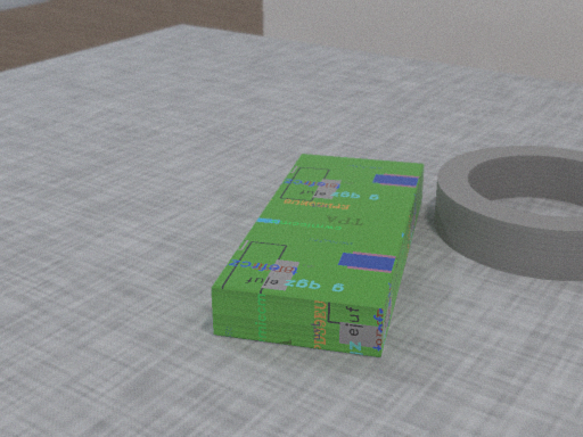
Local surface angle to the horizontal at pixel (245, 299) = 90 deg
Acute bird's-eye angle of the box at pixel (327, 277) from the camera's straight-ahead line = 14 deg
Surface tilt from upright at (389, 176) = 90 deg
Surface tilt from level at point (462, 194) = 0 deg
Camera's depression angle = 25 deg
